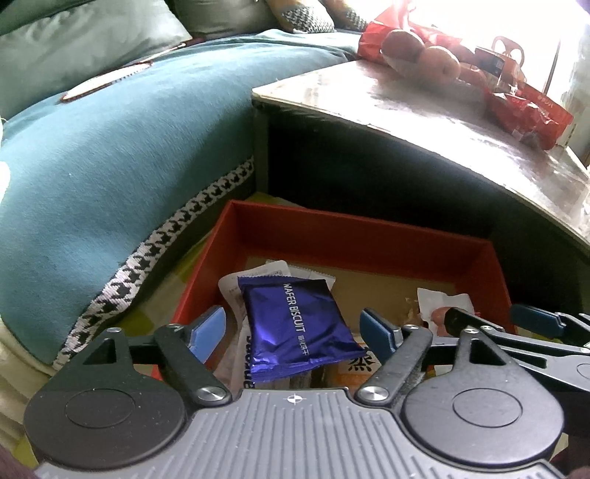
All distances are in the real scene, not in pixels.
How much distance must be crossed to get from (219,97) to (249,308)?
22.6 cm

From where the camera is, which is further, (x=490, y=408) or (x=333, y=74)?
(x=333, y=74)

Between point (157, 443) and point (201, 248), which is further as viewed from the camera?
point (201, 248)

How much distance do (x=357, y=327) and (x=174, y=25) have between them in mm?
987

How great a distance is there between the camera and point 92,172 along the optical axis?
6.65 inches

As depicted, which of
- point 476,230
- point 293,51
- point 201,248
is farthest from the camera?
point 293,51

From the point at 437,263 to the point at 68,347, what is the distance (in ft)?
1.15

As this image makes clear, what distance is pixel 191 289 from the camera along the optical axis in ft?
0.64

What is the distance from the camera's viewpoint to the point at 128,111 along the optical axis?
0.706 feet

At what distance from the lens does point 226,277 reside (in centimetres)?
24.5

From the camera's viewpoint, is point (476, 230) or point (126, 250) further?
point (476, 230)

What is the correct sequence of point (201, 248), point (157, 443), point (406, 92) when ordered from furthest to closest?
point (406, 92)
point (201, 248)
point (157, 443)

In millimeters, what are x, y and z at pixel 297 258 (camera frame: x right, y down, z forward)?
(3, 10, 295)

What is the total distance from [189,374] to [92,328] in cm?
16.2

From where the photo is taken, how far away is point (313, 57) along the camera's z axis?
0.43 metres

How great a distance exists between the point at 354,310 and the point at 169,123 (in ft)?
0.83

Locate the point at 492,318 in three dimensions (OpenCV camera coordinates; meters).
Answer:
(0.189, 0.066, 0.207)

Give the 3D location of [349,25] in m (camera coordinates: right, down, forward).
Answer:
(0.311, -1.261, 1.159)

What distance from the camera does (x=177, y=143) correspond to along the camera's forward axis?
224 millimetres

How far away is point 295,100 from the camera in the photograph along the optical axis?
0.848ft

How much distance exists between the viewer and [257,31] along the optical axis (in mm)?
873

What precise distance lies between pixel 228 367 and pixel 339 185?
8.97 inches

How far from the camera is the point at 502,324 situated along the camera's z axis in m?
0.19
